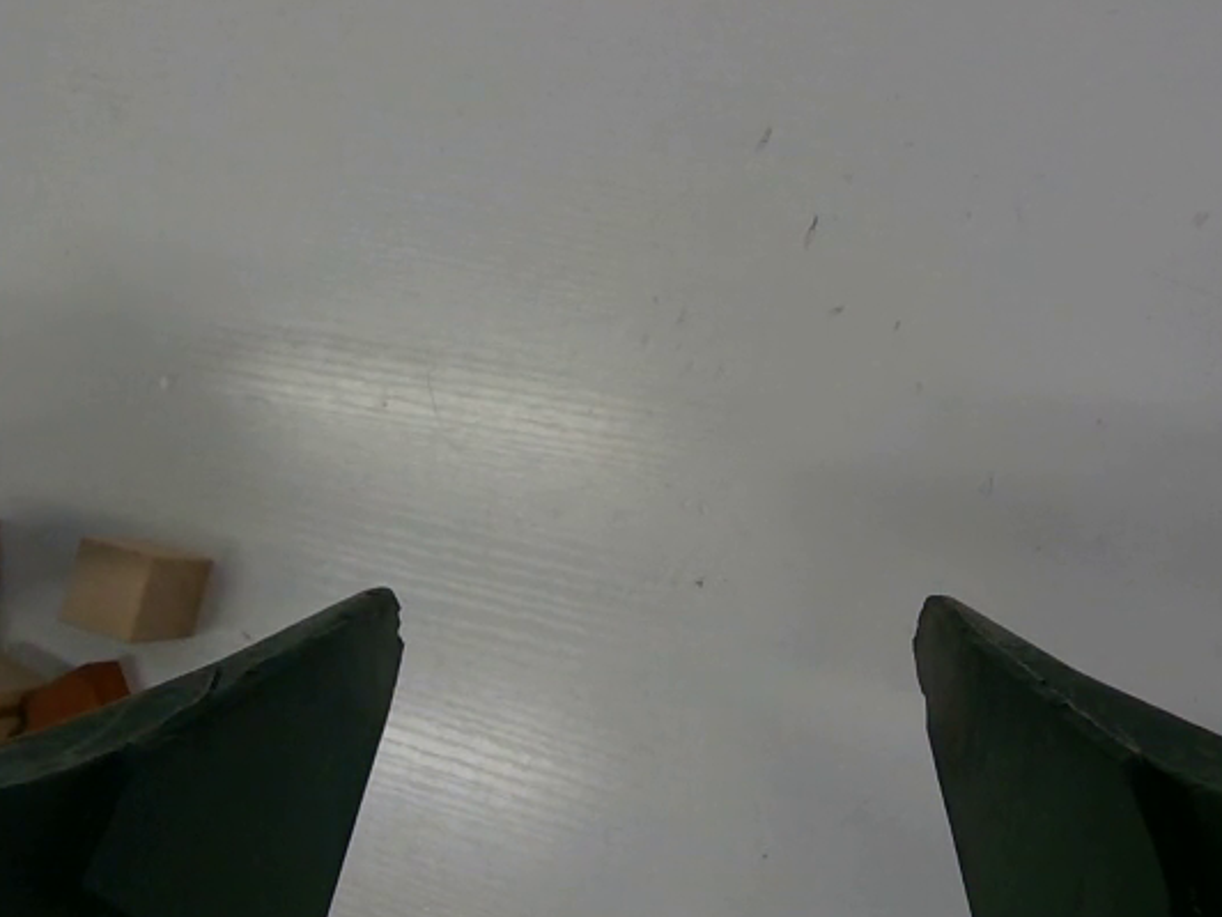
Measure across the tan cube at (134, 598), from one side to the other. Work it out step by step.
Real size ≈ 3.3 cm
Opposite edges: (125, 643), (147, 544)
Apparent size = √((147 − 125)² + (643 − 544)²) = 101 px
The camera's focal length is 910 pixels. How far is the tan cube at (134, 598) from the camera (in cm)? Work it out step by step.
Distance from the camera = focal length × real size / apparent size = 910 × 3.3 / 101 = 29.7 cm
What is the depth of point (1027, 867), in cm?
9.9
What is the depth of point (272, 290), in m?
0.328
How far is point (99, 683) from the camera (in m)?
0.313
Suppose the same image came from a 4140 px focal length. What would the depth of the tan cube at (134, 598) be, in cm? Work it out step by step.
Distance from the camera = focal length × real size / apparent size = 4140 × 3.3 / 101 = 135.3 cm
